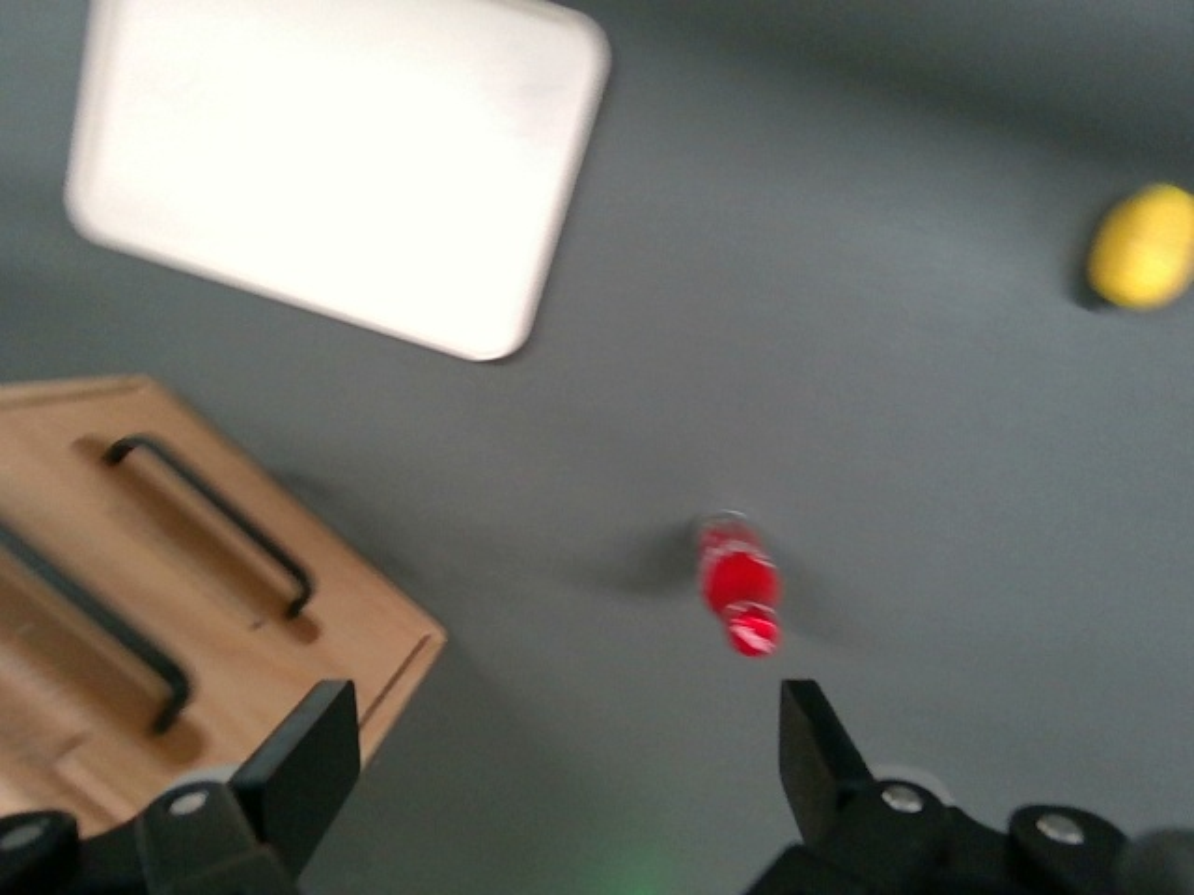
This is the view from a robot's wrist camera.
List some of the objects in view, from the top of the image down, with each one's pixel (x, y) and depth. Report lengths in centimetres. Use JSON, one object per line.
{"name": "white tray", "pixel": [403, 168], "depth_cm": 57.0}
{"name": "yellow lemon", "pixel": [1142, 250], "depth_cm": 52.6}
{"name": "wooden drawer cabinet", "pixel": [112, 487], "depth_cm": 46.9}
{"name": "red bottle", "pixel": [739, 582], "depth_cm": 48.2}

